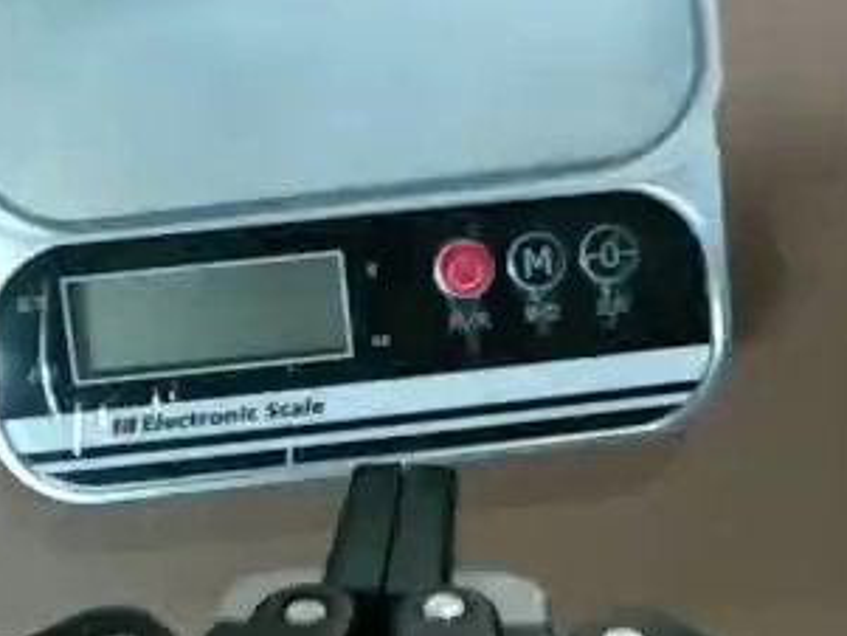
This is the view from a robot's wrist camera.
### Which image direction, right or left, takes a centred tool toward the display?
Left

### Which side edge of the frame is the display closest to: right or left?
Left

